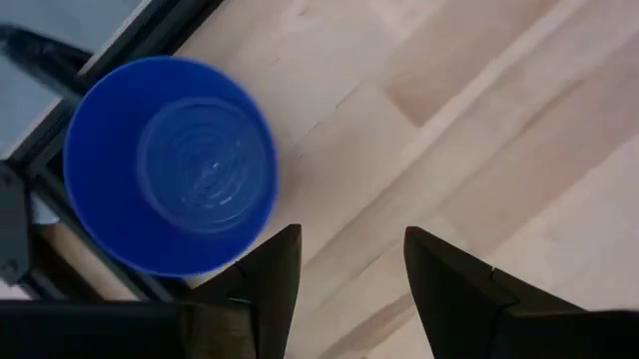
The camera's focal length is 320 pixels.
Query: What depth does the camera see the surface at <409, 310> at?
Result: 217 mm
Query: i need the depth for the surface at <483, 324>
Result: 62 mm
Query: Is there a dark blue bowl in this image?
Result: Yes
